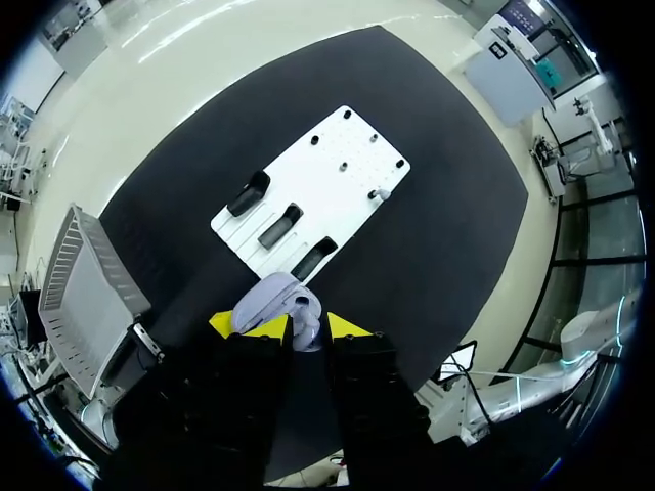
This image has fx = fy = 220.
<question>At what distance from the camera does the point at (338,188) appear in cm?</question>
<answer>30.9</answer>
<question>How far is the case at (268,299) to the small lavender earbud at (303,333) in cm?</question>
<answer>2.7</answer>
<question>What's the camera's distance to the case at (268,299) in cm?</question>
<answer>11.3</answer>
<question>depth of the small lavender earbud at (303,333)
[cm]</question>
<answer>11.0</answer>
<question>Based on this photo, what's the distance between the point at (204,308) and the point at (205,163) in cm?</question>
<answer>21.8</answer>
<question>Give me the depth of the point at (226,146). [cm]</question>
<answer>29.7</answer>
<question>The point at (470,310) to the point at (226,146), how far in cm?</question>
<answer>52.8</answer>
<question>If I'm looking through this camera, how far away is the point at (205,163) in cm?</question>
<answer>29.0</answer>
